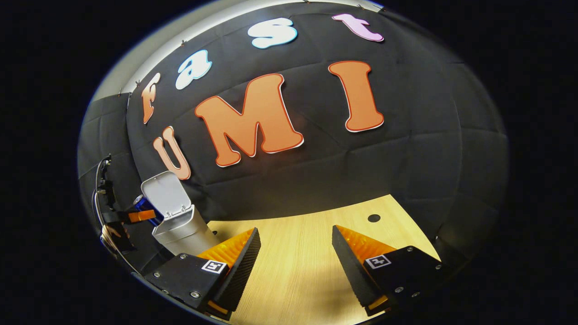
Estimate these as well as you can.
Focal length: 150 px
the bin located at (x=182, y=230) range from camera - 40.2 cm.
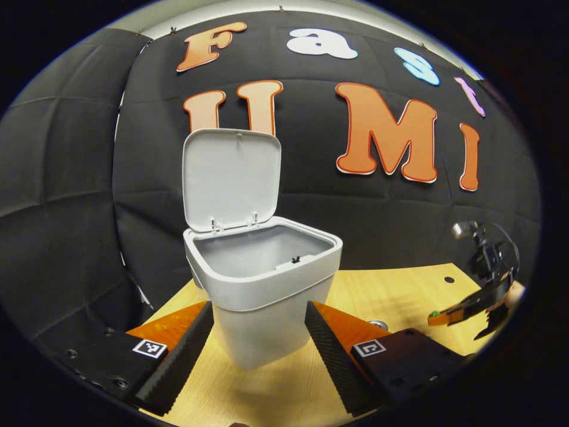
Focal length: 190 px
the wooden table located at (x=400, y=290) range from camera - 50.4 cm.
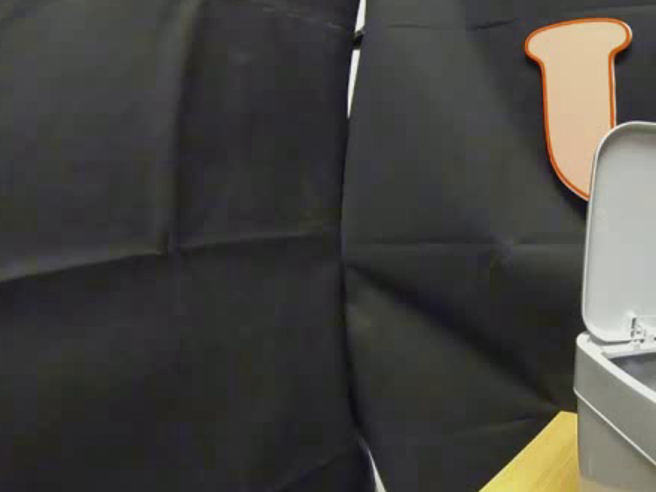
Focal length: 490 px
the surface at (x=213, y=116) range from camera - 66.4 cm.
